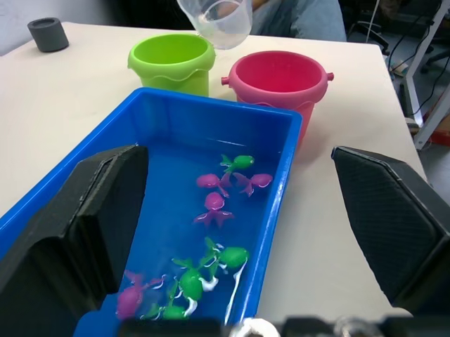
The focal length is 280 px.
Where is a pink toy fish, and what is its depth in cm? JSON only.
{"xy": [260, 180], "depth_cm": 30.2}
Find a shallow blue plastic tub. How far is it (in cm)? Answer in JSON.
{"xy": [186, 130], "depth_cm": 35.6}
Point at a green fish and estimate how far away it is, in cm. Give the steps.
Location: (242, 161)
Edge pixels: (221, 163), (252, 164)
Size in the image = √((252 − 221)² + (164 − 163)²) = 31 px
True size ≈ 3.8 cm
Depth = focal length × true size / size in the image = 280 × 3.8 / 31 = 34.3 cm
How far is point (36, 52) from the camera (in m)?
0.66
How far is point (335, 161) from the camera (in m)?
0.10
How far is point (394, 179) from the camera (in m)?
0.07
